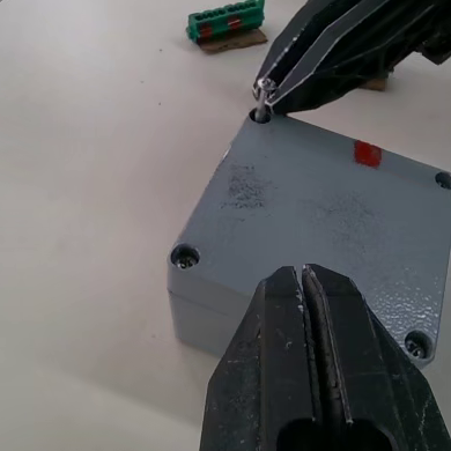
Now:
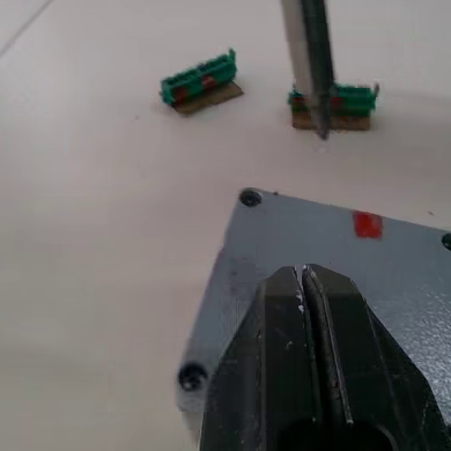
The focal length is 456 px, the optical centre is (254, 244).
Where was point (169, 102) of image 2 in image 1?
[194, 38]
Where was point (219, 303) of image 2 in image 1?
[218, 201]
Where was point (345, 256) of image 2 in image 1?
[341, 179]
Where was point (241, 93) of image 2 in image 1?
[265, 40]
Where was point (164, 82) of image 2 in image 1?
[192, 17]
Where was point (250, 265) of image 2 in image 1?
[251, 174]
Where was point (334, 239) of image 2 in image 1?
[334, 164]
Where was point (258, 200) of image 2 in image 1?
[267, 118]
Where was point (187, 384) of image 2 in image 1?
[178, 265]
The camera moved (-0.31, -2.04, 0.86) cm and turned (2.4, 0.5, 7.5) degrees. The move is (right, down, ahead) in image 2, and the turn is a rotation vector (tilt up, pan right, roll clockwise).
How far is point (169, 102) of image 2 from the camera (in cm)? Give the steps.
Match in image 1: (194, 38)
Lens distortion: small
Corrected for the turn = (194, 38) rotated by (-2.4, -0.5, -7.5) degrees = (166, 70)
Shift in y = 70 - 102 = -32 px
Pixels from centre = 70 - 244 = -174 px
Depth = (focal length * move down - pixels from centre * move ahead) / shift = (456 * (-2.04) - (-174) * 0.86) / (-32) = (-930.24 - (-149.64)) / (-32) = -780.6 / (-32) = 24.4 cm
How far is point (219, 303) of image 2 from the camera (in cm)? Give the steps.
Match in image 1: (218, 201)
Lens distortion: small
Corrected for the turn = (218, 201) rotated by (-2.4, -0.5, -7.5) degrees = (210, 225)
Shift in y = 225 - 303 = -78 px
Pixels from centre = 225 - 244 = -19 px
Depth = (focal length * move down - pixels from centre * move ahead) / shift = (456 * (-2.04) - (-19) * 0.86) / (-78) = (-930.24 - (-16.34)) / (-78) = -913.9 / (-78) = 11.7 cm
